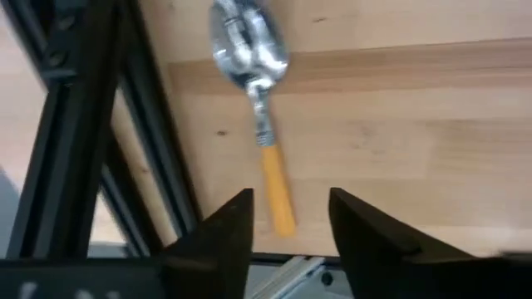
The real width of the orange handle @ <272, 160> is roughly 2cm.
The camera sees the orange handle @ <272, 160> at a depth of 22cm.
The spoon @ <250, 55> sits 17cm from the camera.
